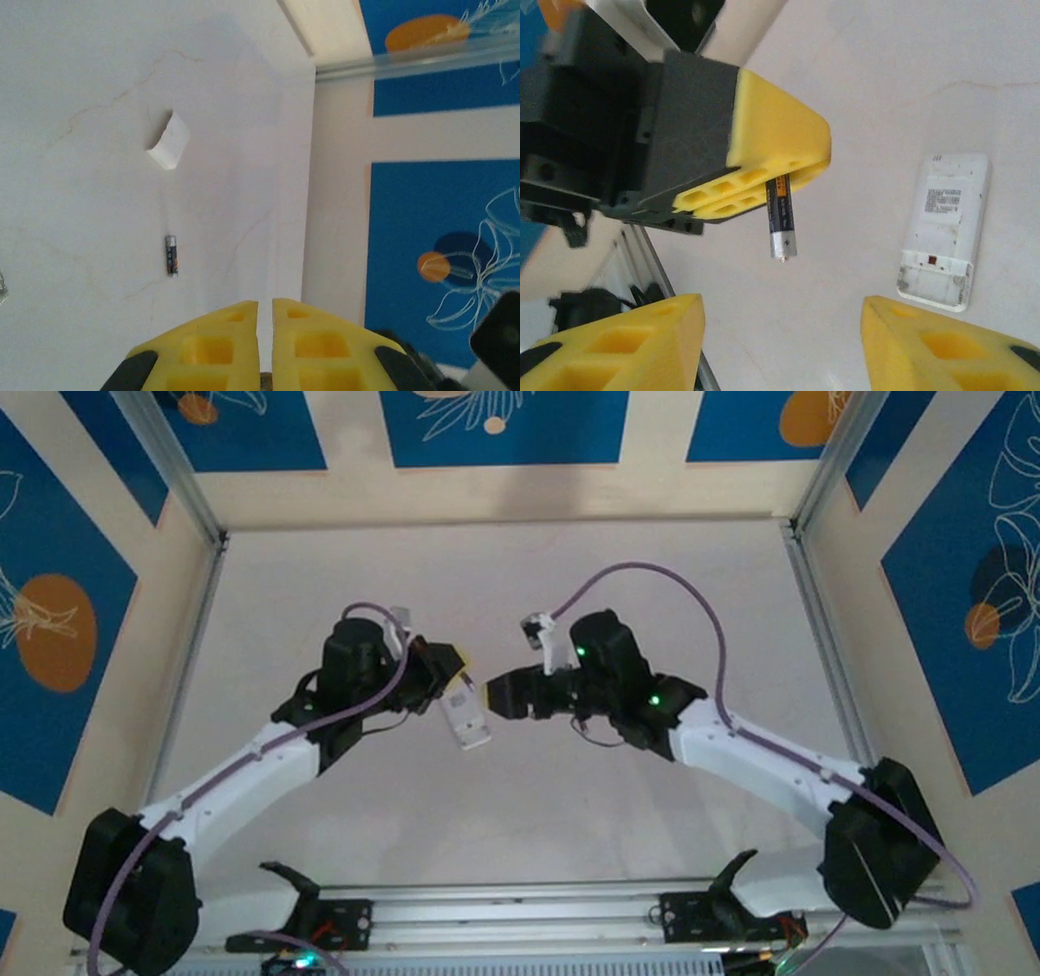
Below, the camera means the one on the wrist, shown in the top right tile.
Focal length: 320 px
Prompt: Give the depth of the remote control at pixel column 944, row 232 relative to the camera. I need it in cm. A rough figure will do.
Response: 25

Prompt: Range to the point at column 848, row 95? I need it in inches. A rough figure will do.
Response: 16

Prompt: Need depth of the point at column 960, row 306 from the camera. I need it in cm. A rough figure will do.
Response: 23

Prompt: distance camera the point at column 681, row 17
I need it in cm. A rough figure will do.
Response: 15

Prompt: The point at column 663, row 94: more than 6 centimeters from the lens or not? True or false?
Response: True

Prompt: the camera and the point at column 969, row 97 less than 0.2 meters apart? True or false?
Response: False

